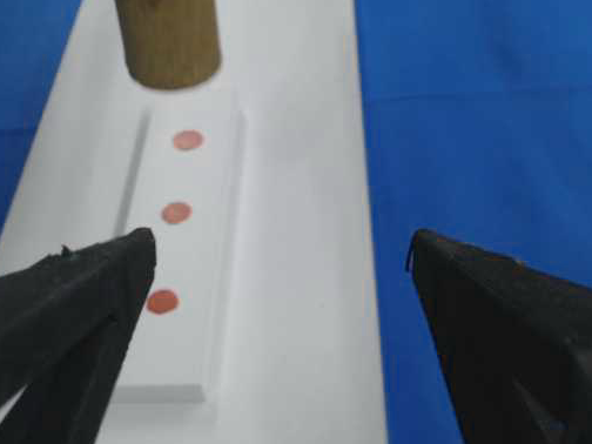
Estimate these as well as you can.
Prompt: Between the point at (192,261) and the point at (431,239), which is nearer the lens? Reply in plain English.
Response: The point at (431,239), it seems.

Prompt: How far from the camera would you say the point at (82,303) is (inches)? Reply in plain English.
Response: 4.9 inches, roughly.

Prompt: How much distance separates the camera from the point at (159,253) (inches)? Reply in plain English.
Response: The camera is 16.3 inches from the point at (159,253).

